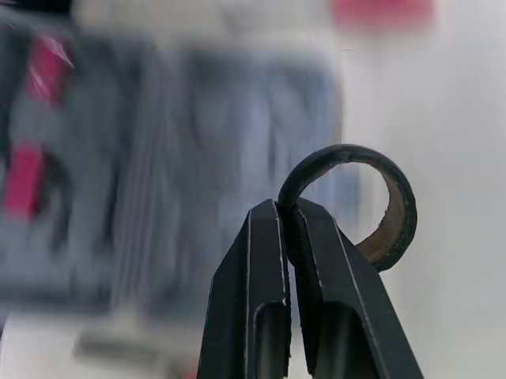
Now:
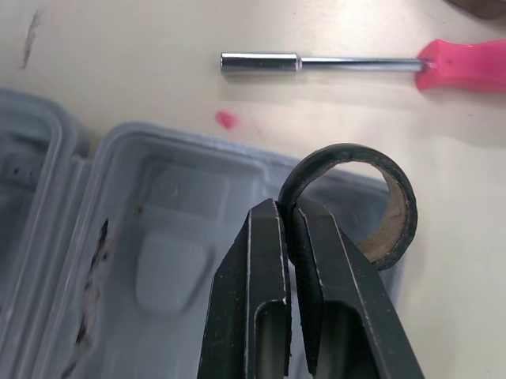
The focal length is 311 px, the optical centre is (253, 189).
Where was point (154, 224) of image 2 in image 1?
[201, 89]
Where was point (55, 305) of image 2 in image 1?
[158, 129]
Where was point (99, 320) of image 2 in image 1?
[178, 142]
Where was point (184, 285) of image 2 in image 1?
[221, 119]
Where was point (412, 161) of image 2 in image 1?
[332, 45]
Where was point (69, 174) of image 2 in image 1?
[156, 62]
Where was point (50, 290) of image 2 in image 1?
[154, 122]
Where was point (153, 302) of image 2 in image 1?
[206, 129]
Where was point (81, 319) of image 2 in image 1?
[170, 139]
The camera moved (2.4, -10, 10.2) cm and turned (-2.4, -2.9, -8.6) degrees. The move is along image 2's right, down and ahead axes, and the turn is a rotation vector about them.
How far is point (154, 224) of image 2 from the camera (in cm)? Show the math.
In image 1: (201, 89)
Lens distortion: small
With the camera's turn undone = (201, 89) rotated by (2.4, 2.9, 8.6) degrees = (233, 70)
Shift in y = 70 - 224 = -154 px
Pixels from centre = 70 - 189 = -119 px
Depth = (focal length * move down - pixels from centre * move ahead) / shift = (311 * (-10) - (-119) * 10.2) / (-154) = (-3110 - (-1213.8)) / (-154) = -1896.2 / (-154) = 12.3 cm
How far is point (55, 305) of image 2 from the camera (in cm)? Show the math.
In image 1: (158, 129)
Lens distortion: small
With the camera's turn undone = (158, 129) rotated by (2.4, 2.9, 8.6) degrees = (185, 104)
Shift in y = 104 - 305 = -201 px
Pixels from centre = 104 - 189 = -85 px
Depth = (focal length * move down - pixels from centre * move ahead) / shift = (311 * (-10) - (-85) * 10.2) / (-201) = (-3110 - (-867)) / (-201) = -2243 / (-201) = 11.2 cm
